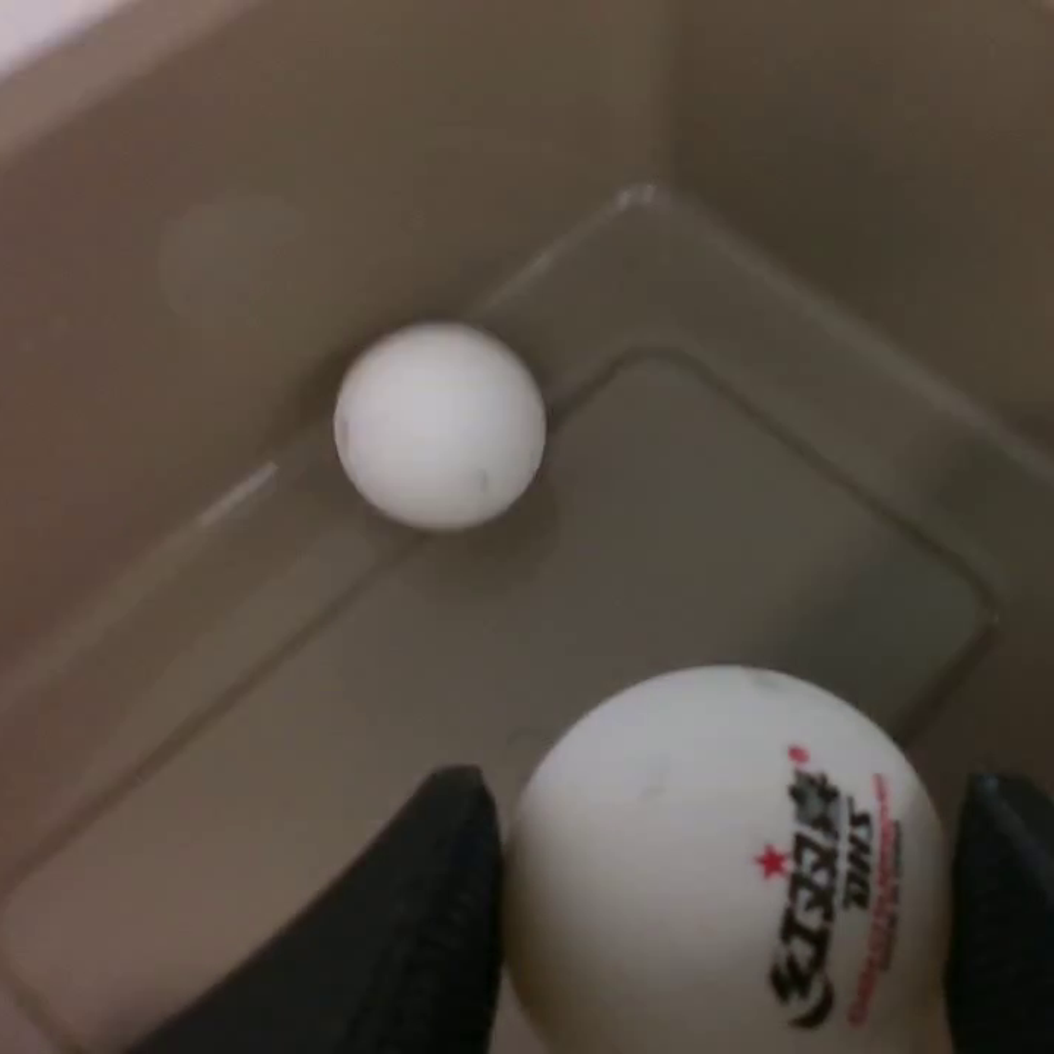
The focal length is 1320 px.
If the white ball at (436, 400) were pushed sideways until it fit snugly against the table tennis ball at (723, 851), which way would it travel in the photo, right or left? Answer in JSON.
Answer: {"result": "right"}
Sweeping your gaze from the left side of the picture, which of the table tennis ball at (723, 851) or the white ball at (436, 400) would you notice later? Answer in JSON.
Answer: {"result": "the table tennis ball"}
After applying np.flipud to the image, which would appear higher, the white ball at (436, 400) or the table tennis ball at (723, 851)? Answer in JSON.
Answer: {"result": "the table tennis ball"}
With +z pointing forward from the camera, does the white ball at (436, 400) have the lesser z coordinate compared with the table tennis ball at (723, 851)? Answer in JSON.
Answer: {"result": "no"}
